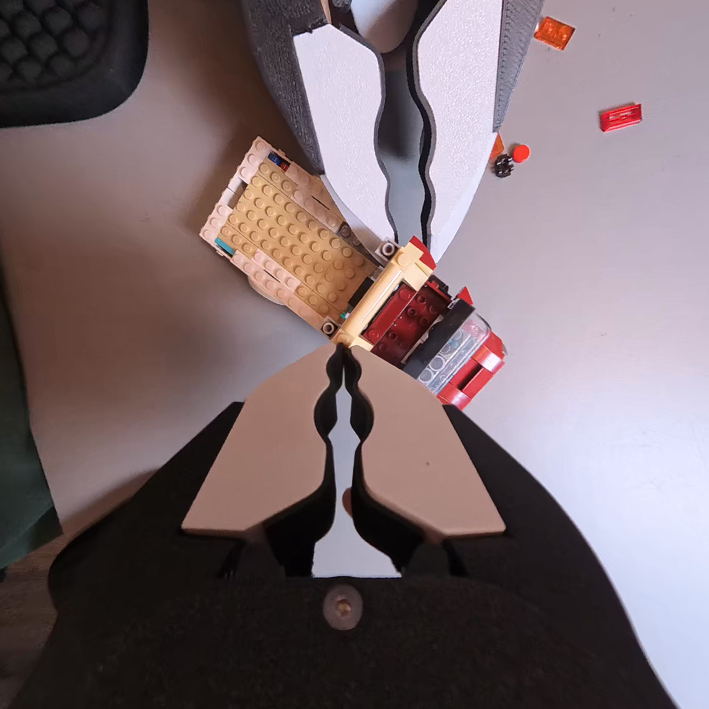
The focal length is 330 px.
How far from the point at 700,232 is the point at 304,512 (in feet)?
0.788

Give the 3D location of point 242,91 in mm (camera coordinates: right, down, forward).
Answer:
(-68, -155, 207)

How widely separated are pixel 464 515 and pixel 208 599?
0.047 meters

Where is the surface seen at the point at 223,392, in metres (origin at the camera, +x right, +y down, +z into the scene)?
(-0.092, 0.028, 0.228)

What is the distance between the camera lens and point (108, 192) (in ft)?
0.736

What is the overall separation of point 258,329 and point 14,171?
0.206 m

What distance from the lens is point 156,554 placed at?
0.056 meters

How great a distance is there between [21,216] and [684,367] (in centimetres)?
43.2

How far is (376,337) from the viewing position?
0.159m

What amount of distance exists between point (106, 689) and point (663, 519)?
0.891ft

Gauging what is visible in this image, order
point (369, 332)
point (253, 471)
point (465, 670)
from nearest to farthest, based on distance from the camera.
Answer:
point (465, 670), point (253, 471), point (369, 332)

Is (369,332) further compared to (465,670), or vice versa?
(369,332)

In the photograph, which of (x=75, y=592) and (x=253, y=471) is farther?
(x=253, y=471)

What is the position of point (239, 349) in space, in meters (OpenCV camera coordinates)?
(-0.079, -0.002, 0.224)

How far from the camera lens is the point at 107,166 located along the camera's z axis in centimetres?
22.3

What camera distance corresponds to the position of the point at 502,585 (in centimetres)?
5.4

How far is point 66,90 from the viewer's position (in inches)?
8.02

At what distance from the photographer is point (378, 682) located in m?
0.040

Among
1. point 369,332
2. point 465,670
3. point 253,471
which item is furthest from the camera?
point 369,332

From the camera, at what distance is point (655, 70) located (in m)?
0.179

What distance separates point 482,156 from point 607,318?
12.1 centimetres

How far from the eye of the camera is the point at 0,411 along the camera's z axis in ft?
0.737
